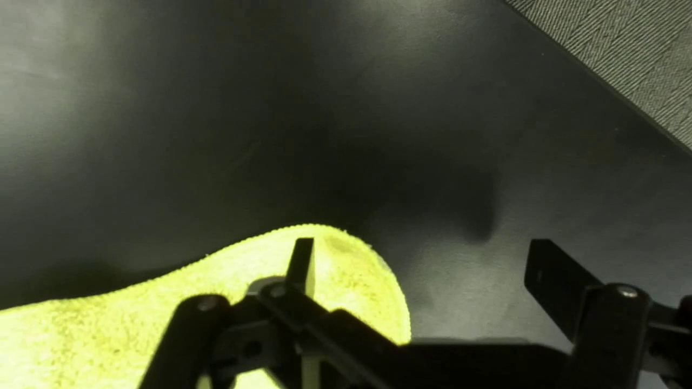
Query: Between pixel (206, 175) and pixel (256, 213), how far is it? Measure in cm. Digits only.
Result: 2.8
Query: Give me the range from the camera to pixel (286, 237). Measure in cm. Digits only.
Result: 18.1
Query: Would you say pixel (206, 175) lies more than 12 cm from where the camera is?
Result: yes
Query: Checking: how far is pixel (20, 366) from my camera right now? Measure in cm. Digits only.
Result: 16.6
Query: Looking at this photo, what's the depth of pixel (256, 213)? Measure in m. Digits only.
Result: 0.185
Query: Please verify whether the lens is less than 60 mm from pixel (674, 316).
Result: no
